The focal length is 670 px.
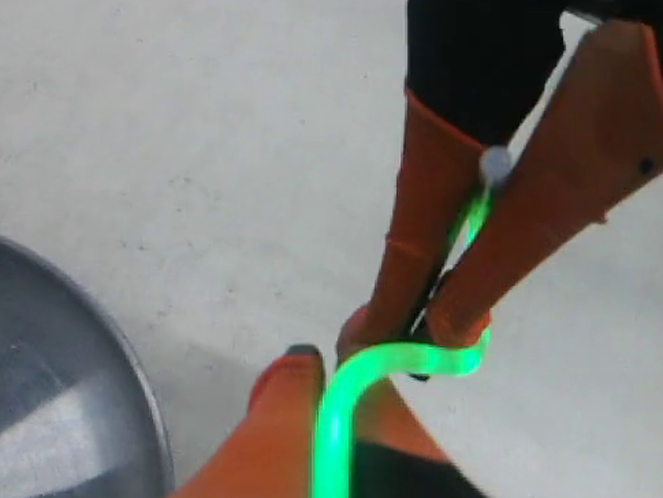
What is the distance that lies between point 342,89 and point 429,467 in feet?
0.95

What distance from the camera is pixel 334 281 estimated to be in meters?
0.30

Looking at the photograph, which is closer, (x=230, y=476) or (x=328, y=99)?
(x=230, y=476)

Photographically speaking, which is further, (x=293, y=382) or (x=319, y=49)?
(x=319, y=49)

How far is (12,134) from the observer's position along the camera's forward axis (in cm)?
30.7

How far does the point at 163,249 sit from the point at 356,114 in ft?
0.40

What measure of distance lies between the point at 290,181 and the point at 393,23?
121mm

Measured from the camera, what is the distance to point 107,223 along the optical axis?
29.5 cm

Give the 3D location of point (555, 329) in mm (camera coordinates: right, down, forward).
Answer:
(103, 36, 314)

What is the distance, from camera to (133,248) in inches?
11.51

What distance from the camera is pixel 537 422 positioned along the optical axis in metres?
0.29

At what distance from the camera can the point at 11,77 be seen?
0.32 meters

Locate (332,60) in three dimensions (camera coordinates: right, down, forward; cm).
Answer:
(0.1, -10.1, 35.7)

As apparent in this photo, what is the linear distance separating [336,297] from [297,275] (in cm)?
2.0

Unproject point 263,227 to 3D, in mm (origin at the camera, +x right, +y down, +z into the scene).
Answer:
(-31, -10, 308)

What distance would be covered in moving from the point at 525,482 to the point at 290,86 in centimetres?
21.4

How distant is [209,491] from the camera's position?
0.07 metres

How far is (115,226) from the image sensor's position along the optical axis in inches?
11.63

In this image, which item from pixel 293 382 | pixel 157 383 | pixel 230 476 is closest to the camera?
pixel 230 476

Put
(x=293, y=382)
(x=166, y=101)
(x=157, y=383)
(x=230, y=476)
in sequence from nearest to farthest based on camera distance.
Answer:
(x=230, y=476) < (x=293, y=382) < (x=157, y=383) < (x=166, y=101)

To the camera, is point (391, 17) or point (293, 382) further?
point (391, 17)

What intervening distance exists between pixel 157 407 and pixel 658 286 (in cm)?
24.0

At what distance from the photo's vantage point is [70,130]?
312 millimetres
